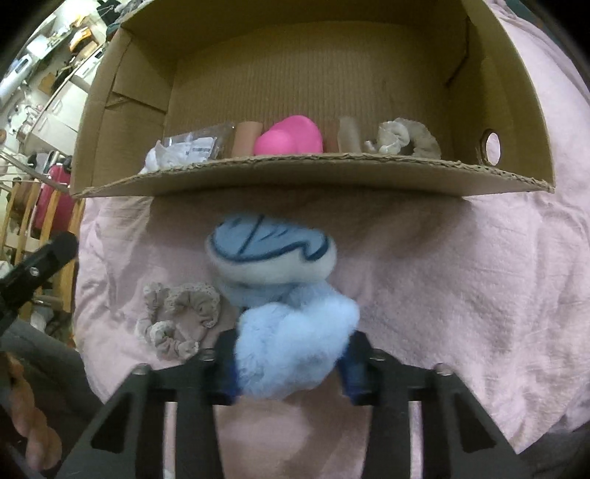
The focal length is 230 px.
lens-to-point (155,91) distance = 0.159 m.
camera depth of point (259,79) = 0.154 m.
depth difference (point (194,93) farther than point (269,160)) = 0.106 m.
depth order point (452,189) vs point (432,86) - farther = Point (432,86).
point (361,364) z-depth = 0.076 m.
estimated 3D distance, point (432,86) to point (194,93) = 0.222 m.
point (361,364) → point (452,189) length = 0.097 m.
